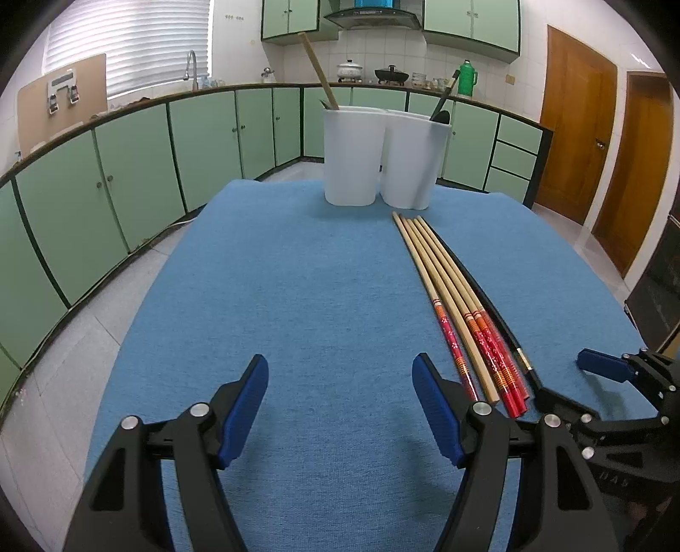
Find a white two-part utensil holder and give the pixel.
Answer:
(412, 159)

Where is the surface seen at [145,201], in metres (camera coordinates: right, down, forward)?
(-0.986, -0.446, 0.993)

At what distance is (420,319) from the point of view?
18.5cm

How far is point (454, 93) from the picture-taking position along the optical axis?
145.9 centimetres

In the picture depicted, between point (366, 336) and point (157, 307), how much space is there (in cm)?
17.4

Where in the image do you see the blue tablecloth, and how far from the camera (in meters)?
(298, 297), 0.197 meters

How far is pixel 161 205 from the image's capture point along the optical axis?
110.2 cm

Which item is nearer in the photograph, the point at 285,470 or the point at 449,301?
the point at 285,470

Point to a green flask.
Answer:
(468, 79)

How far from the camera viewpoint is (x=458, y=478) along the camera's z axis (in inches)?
3.96

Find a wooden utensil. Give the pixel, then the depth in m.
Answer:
(319,72), 0.186 m

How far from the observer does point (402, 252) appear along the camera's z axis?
0.818ft

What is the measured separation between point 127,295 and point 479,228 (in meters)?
1.265

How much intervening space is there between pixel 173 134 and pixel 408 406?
4.981ft

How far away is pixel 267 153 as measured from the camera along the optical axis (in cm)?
174.9

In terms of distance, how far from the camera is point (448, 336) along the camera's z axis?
0.560 feet

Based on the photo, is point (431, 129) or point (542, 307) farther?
point (431, 129)

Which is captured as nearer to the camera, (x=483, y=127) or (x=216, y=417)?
(x=216, y=417)

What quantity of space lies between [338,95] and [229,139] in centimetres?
104.6

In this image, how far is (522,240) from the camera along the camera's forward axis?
293 mm

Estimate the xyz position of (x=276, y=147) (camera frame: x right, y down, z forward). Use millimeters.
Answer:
(-515, -1145, 1843)
